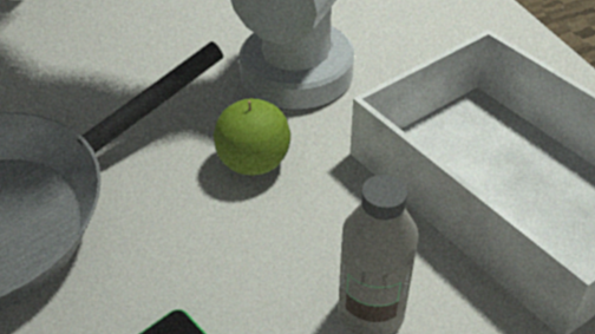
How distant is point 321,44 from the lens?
29.90 inches

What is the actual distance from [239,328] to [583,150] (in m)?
0.371

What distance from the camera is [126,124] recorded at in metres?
0.700

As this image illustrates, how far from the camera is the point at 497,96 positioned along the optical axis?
775 mm

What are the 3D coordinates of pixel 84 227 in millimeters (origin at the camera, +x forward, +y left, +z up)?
(607, 182, -52)

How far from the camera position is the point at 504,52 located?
739mm

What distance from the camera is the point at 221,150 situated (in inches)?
26.67

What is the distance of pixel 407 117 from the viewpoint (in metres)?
0.746

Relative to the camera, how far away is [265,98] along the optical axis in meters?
0.774

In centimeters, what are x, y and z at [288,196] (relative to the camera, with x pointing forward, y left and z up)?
(69.1, 0.9, -2.8)

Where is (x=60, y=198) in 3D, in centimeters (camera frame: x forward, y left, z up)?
(68.5, 22.9, -3.1)

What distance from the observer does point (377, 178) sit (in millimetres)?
507

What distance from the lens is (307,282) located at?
62.1 cm
